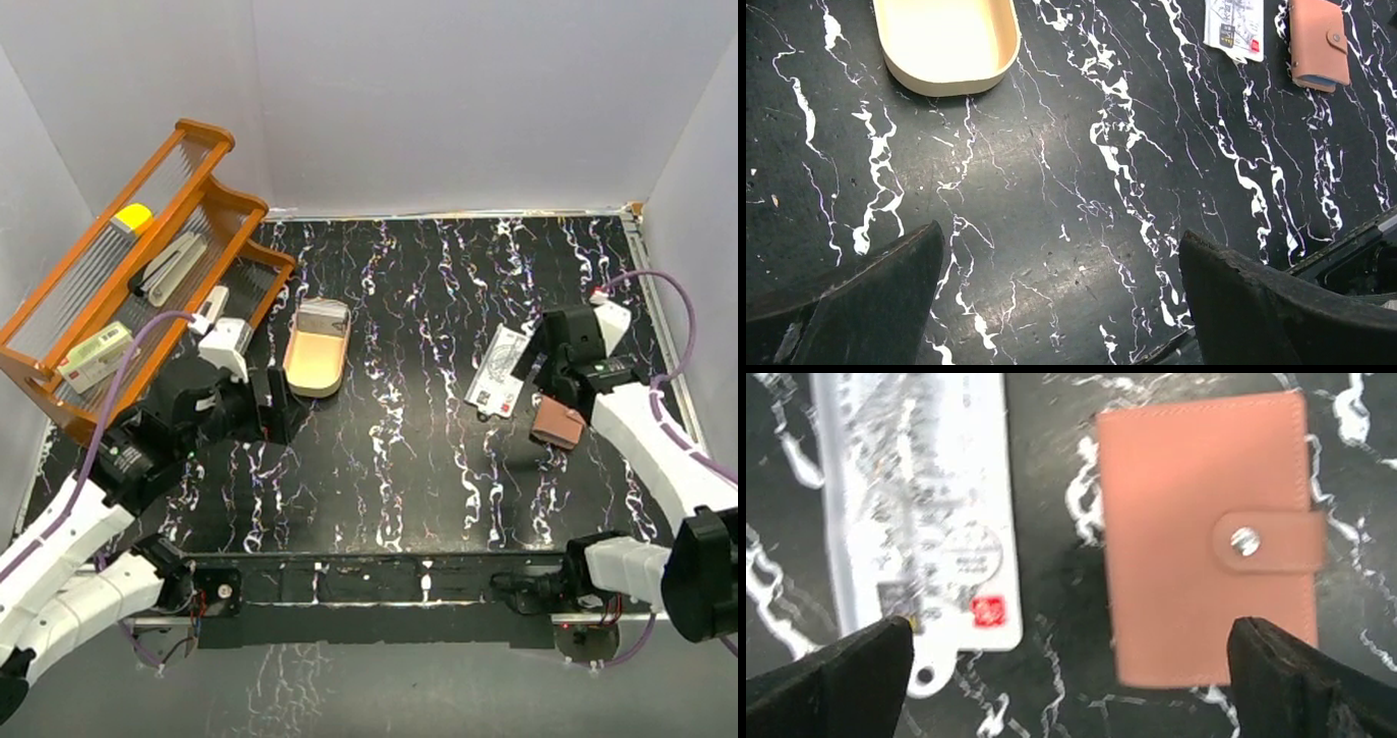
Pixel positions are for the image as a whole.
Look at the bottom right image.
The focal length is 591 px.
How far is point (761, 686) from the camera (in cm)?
9.5
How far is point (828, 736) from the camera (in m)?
0.088
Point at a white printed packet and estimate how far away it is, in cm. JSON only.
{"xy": [908, 437], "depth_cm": 24.1}
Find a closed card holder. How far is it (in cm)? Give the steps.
Location: (1205, 538)
Endpoints: (1105, 552), (1324, 530)
Size in pixels = sqrt((1324 - 1105)^2 + (552 - 530)^2) = 220 px
True size ≈ 8.0 cm
Depth = focal length * true size / size in pixels = 591 * 8.0 / 220 = 21.5 cm
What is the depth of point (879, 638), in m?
0.126
